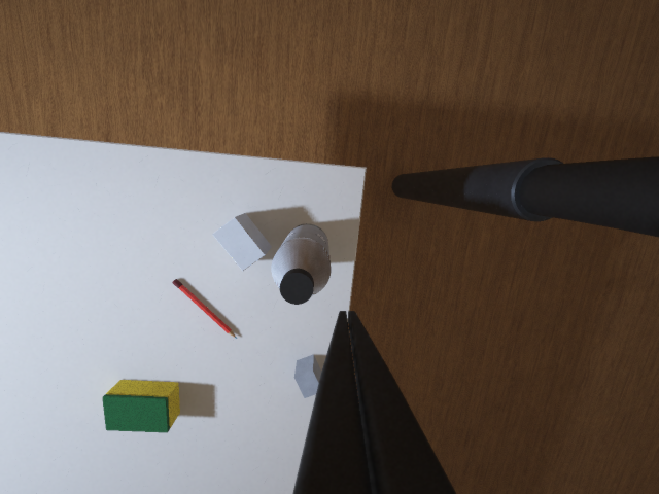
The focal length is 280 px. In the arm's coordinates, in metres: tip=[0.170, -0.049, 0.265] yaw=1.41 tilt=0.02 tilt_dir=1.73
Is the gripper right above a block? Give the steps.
Block: at (307, 376)
Where the gripper would land: (330, 226)
Offset right in the image ≈ -0.031 m
Offset up in the image ≈ -0.225 m
Image right, in the arm's axes = (cos(yaw), sin(yaw)) = (cos(1.41), sin(1.41)) = (0.160, 0.987)
Image up, in the arm's axes = (-sin(yaw), cos(yaw)) = (-0.987, 0.160)
Move = offset right · image right + offset up · image up = -0.031 · (0.160, 0.987) + (-0.225) · (-0.987, 0.160) = (0.217, -0.067) m
Goal = tip + move = (0.170, -0.049) + (0.217, -0.067) = (0.387, -0.116) m
Distance to move = √(0.217² + (-0.067)²) = 0.227 m
Lined up (within 0.02 m)? 0.227 ≥ 0.02, so no
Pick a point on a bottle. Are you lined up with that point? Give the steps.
Bottle: at (300, 260)
Where the gripper would land: (330, 226)
Offset right in the image ≈ -0.034 m
Offset up in the image ≈ -0.011 m
Image right, in the arm's axes = (cos(yaw), sin(yaw)) = (cos(1.41), sin(1.41)) = (0.160, 0.987)
Image up, in the arm's axes = (-sin(yaw), cos(yaw)) = (-0.987, 0.160)
Move = offset right · image right + offset up · image up = -0.034 · (0.160, 0.987) + (-0.011) · (-0.987, 0.160) = (0.005, -0.035) m
Goal = tip + move = (0.170, -0.049) + (0.005, -0.035) = (0.175, -0.084) m
Distance to move = √(0.005² + (-0.035)²) = 0.035 m
Lined up (within 0.02 m)? 0.035 ≥ 0.02, so no
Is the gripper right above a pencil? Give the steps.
Pencil: at (203, 307)
Where the gripper would land: (330, 226)
Offset right in the image ≈ -0.196 m
Offset up in the image ≈ -0.129 m
Image right, in the arm's axes = (cos(yaw), sin(yaw)) = (cos(1.41), sin(1.41)) = (0.160, 0.987)
Image up, in the arm's axes = (-sin(yaw), cos(yaw)) = (-0.987, 0.160)
Move = offset right · image right + offset up · image up = -0.196 · (0.160, 0.987) + (-0.129) · (-0.987, 0.160) = (0.096, -0.214) m
Goal = tip + move = (0.170, -0.049) + (0.096, -0.214) = (0.266, -0.263) m
Distance to move = √(0.096² + (-0.214)²) = 0.235 m
Lined up (within 0.02 m)? 0.235 ≥ 0.02, so no
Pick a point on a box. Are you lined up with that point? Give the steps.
Box: at (242, 241)
Where the gripper would land: (330, 226)
Offset right in the image ≈ -0.117 m
Offset up in the image ≈ -0.014 m
Image right, in the arm's axes = (cos(yaw), sin(yaw)) = (cos(1.41), sin(1.41)) = (0.160, 0.987)
Image up, in the arm's axes = (-sin(yaw), cos(yaw)) = (-0.987, 0.160)
Move = offset right · image right + offset up · image up = -0.117 · (0.160, 0.987) + (-0.014) · (-0.987, 0.160) = (-0.005, -0.118) m
Goal = tip + move = (0.170, -0.049) + (-0.005, -0.118) = (0.165, -0.167) m
Distance to move = √((-0.005)² + (-0.118)²) = 0.118 m
Lined up (within 0.02 m)? 0.118 ≥ 0.02, so no
